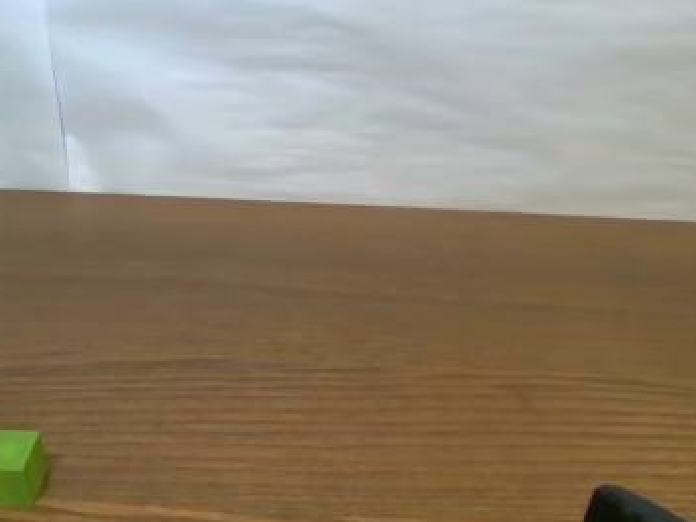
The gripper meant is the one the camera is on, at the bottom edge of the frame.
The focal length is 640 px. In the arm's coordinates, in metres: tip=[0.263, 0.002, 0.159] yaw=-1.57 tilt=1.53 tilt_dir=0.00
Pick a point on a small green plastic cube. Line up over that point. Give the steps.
Small green plastic cube: pixel (10, 462)
Going straight down, the gripper lands: below the picture
Offset right in the picture ~ -0.120 m
Offset up in the picture ~ 0.152 m
Picture right, in the arm's axes = (cos(yaw), sin(yaw)) = (cos(-1.57), sin(-1.57)) = (0.001, -1.000)
Picture up, in the arm's axes = (-sin(yaw), cos(yaw)) = (1.000, 0.001)
Move = offset right * picture right + offset up * picture up = -0.120 * (0.001, -1.000) + 0.152 * (1.000, 0.001) = (0.152, 0.120) m
Target = tip + move = (0.263, 0.002) + (0.152, 0.120) = (0.415, 0.122) m
Distance to move = sqrt(0.152**2 + 0.120**2) = 0.194 m
Lined up already (within 0.02 m)? 0.194 >= 0.02, so no
